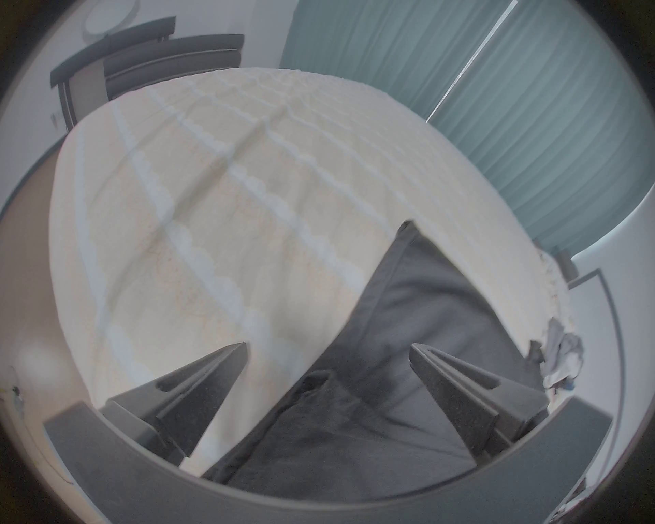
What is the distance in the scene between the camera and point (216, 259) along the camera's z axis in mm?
110

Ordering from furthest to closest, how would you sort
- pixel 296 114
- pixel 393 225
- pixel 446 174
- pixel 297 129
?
pixel 446 174, pixel 296 114, pixel 297 129, pixel 393 225

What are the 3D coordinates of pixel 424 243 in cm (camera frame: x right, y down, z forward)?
(10.7, -2.0, 17.9)

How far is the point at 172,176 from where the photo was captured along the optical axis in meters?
0.118

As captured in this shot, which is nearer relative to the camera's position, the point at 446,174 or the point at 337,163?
the point at 337,163

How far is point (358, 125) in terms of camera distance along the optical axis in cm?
29.6

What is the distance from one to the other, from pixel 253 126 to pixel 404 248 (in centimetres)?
23.4

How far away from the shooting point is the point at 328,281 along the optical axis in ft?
0.434

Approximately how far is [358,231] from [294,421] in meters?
0.155

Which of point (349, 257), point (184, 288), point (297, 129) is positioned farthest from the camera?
point (297, 129)

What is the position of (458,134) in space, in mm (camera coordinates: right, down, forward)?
(937, -910, 905)

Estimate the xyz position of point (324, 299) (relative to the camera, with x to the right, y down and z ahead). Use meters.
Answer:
(-0.002, 0.026, 0.126)

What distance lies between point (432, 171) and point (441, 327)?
1.117ft

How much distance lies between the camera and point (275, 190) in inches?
5.97

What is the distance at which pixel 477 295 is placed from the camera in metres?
0.181

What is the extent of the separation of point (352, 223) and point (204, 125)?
22.1 centimetres

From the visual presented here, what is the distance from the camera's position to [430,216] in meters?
0.231

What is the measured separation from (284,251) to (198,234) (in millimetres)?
66

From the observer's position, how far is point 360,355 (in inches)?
4.42

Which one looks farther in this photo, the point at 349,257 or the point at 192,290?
the point at 349,257

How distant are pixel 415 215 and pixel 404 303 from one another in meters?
0.133

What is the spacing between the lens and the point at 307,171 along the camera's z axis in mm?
177

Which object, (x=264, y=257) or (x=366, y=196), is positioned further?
(x=366, y=196)
